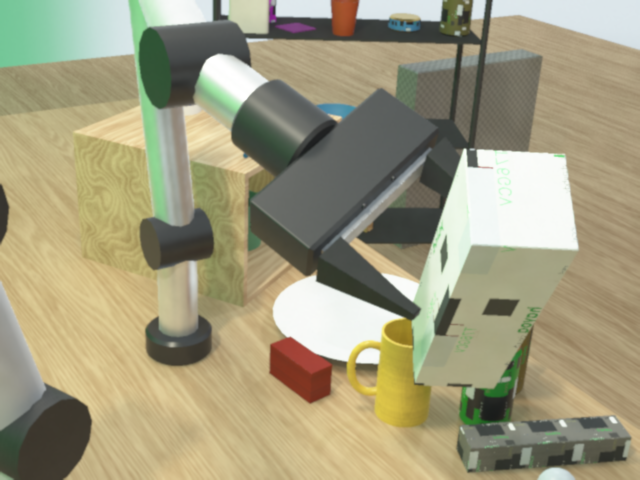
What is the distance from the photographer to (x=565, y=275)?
10.219ft

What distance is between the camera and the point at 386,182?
68.3 centimetres

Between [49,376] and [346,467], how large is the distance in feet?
1.293

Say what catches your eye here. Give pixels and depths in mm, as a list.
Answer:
- box (542,443): 1006 mm

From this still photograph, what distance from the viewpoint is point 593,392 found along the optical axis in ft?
8.180

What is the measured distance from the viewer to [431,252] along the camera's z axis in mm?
691

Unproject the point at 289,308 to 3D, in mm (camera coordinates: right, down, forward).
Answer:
(-43, 96, 1283)

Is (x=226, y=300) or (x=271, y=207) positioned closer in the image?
(x=271, y=207)

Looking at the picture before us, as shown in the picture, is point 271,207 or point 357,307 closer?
point 271,207

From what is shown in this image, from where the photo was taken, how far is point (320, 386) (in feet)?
3.637

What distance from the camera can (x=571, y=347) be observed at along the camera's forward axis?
2698 millimetres

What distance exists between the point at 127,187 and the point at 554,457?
2.291ft

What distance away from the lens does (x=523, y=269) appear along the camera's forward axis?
1.882 feet

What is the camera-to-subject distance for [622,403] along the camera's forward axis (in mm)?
2453

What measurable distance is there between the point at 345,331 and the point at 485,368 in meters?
0.554

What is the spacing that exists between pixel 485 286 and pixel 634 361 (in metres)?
2.224

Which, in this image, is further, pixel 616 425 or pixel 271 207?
pixel 616 425

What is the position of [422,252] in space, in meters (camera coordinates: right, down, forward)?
(0.360, 0.044, 3.223)
